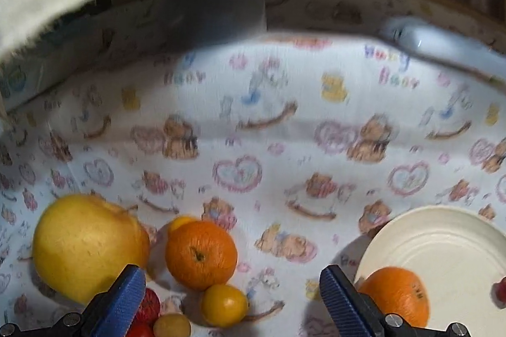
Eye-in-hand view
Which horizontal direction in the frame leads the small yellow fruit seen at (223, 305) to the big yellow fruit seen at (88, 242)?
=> left
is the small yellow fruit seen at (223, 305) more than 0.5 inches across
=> yes
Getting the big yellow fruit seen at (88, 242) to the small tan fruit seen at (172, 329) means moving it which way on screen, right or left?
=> right
